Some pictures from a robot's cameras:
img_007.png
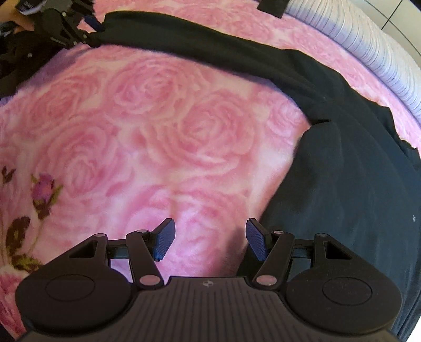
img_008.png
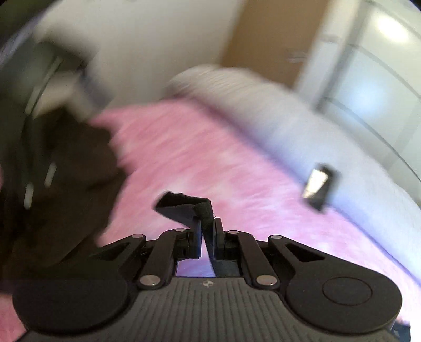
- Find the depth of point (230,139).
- 56.9 centimetres.
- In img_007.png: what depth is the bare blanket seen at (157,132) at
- 20.3 centimetres.
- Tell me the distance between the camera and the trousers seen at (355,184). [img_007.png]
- 22.1 centimetres.
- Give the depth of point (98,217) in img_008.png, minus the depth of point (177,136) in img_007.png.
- 4.8 centimetres.
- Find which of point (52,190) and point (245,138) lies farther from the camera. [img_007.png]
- Point (245,138).
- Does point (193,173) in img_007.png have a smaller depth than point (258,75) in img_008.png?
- Yes.
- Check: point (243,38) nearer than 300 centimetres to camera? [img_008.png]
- Yes.
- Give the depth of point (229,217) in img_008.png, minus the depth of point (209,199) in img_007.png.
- 17.0 centimetres.
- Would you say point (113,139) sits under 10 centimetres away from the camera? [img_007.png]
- No.
